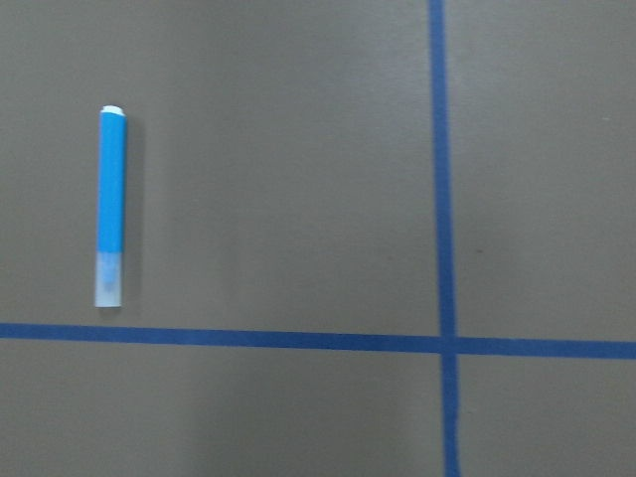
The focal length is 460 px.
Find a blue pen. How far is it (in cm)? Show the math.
Pixel: (111, 116)
Edges: (107, 306), (113, 107)
Apparent size = sqrt((113 - 107)**2 + (306 - 107)**2) = 199 px
Actual size ~ 13.5 cm
Distance = focal length * actual size / apparent size = 460 * 13.5 / 199 = 31.2 cm
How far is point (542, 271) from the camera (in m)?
0.28
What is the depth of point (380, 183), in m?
0.29
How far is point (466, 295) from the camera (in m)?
0.28
